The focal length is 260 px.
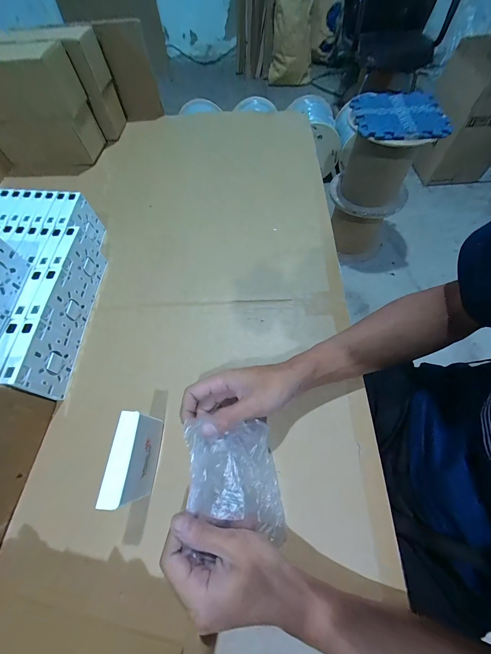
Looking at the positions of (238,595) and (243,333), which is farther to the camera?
(243,333)

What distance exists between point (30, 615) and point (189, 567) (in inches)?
7.67

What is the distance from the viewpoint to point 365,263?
4.888ft

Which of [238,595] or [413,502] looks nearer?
[238,595]

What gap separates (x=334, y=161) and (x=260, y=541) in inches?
84.82

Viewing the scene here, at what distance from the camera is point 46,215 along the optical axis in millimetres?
430

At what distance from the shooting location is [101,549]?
0.289 meters

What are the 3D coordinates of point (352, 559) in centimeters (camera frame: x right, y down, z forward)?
(11.4, 24.8, 27.2)

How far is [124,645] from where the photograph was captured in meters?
0.250

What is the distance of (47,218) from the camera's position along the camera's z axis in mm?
426

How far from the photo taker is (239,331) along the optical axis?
0.409m

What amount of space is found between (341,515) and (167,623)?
0.692ft

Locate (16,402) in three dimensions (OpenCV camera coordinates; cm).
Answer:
(-26.5, 8.7, 29.7)

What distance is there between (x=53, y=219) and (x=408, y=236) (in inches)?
69.85

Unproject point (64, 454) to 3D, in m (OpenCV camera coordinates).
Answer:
(-0.242, 0.170, 0.343)

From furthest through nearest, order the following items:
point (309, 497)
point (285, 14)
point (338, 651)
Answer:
1. point (285, 14)
2. point (309, 497)
3. point (338, 651)

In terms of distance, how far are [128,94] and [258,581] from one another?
0.994m

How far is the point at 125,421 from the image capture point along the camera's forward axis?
0.265 m

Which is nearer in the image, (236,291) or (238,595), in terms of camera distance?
(238,595)

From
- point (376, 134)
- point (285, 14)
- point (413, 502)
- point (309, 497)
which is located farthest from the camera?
point (285, 14)

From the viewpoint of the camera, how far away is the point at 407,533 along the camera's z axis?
357 millimetres

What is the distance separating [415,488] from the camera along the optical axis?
34.5 cm

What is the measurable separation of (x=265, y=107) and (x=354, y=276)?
1.197 m
